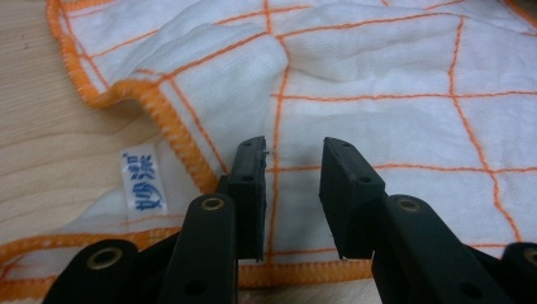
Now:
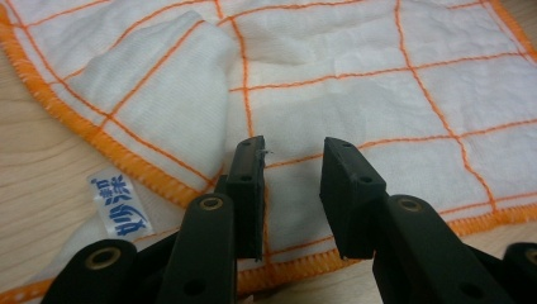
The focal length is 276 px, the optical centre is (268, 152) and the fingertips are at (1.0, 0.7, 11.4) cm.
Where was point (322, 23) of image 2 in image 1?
[373, 43]
